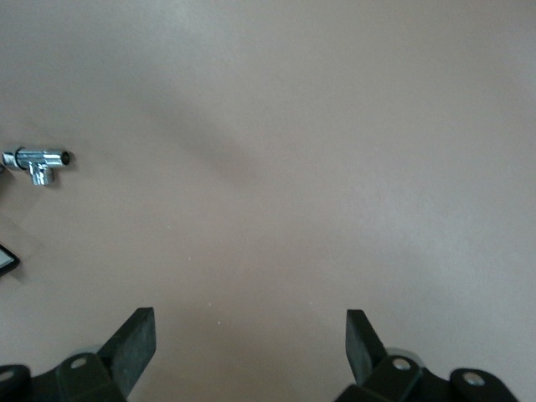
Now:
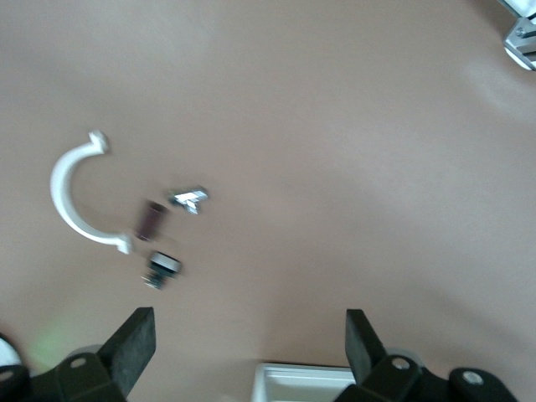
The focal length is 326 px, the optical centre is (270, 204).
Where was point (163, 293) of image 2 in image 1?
out of view
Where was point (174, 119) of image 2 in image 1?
[34, 29]
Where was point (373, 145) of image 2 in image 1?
[343, 136]
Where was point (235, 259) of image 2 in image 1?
[101, 272]
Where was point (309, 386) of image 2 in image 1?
out of view
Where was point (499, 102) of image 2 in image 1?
out of view
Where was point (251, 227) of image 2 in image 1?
[131, 227]
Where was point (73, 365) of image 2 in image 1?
on the gripper
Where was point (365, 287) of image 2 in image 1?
[297, 363]
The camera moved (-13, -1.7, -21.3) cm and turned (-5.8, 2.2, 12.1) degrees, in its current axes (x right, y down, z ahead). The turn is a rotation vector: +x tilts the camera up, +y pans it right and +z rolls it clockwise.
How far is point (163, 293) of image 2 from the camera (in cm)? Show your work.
Match in image 1: out of view, so can't triangulate
Depth by eye ~ 59.6 cm
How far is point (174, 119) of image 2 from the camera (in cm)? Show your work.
Match in image 1: (34, 29)
Lens distortion: small
Without the rotation = (34, 29) rotated by (5.8, -2.2, -12.1) degrees = (-38, 39)
Parallax in x = -38 - 174 = -212 px
Pixels from centre = -38 - 270 = -308 px
Depth = (focal length * move right - pixels from centre * move ahead) / parallax = (326 * (-13) - (-308) * (-21.3)) / (-212) = (-4238 - 6560.4) / (-212) = -10798.4 / (-212) = 50.9 cm
